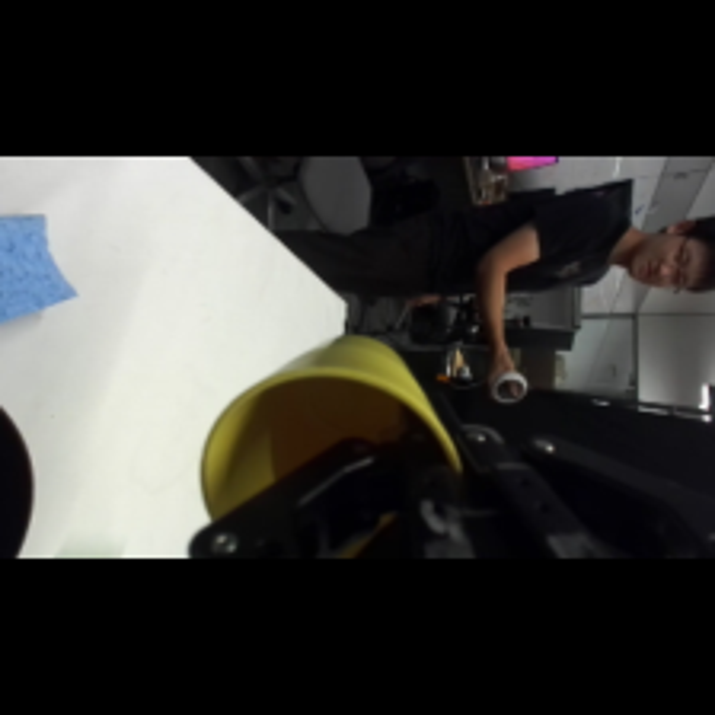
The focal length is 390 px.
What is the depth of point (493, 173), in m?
2.343
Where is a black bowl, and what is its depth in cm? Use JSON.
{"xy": [7, 480], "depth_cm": 21.9}
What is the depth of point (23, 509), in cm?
22.6
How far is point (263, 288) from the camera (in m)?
0.502
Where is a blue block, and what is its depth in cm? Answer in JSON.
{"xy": [30, 269], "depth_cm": 23.9}
